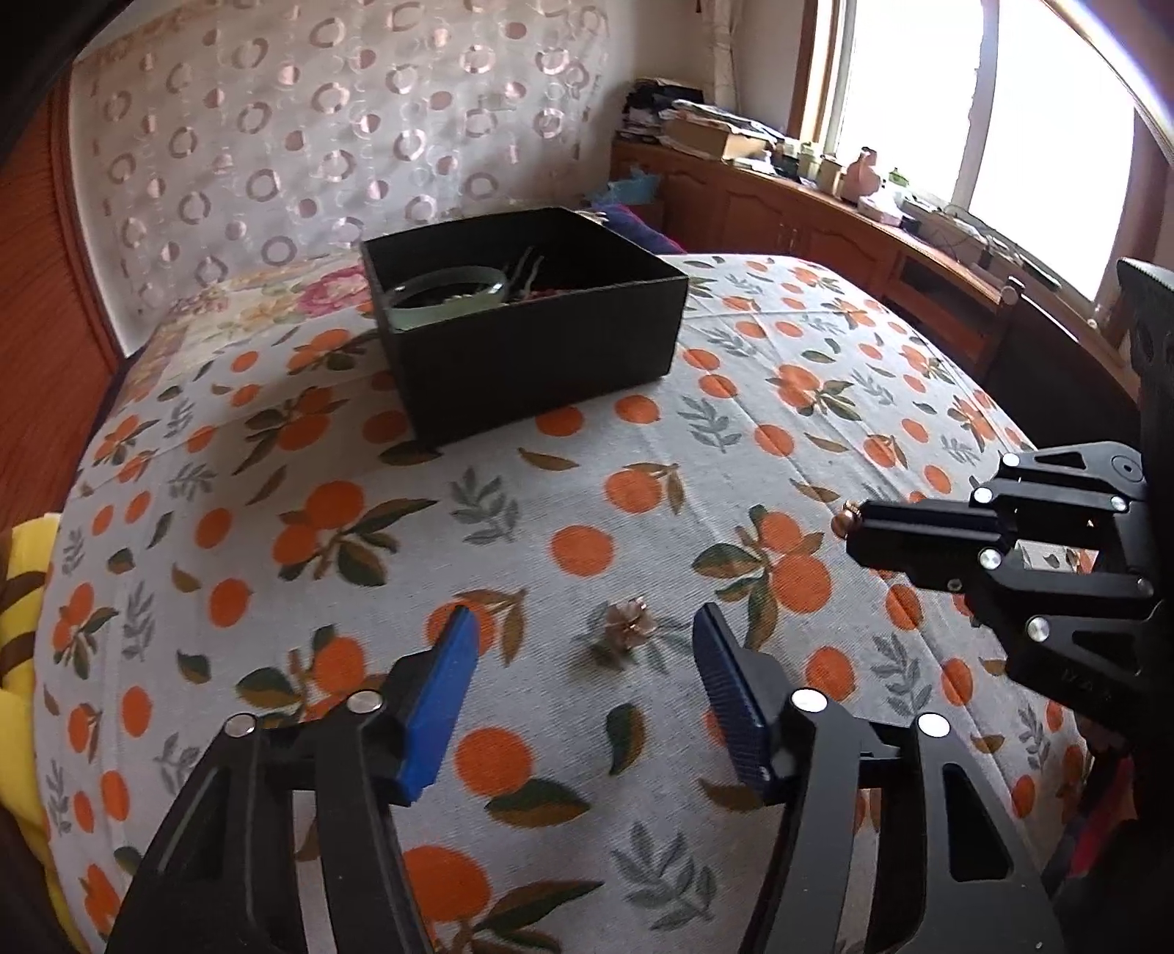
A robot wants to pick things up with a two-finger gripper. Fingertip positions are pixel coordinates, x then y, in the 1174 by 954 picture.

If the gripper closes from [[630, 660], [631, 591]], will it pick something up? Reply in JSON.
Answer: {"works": true}

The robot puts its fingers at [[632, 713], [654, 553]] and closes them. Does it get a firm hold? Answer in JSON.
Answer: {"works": true}

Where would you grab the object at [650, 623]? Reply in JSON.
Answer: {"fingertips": [[627, 671], [630, 581]]}

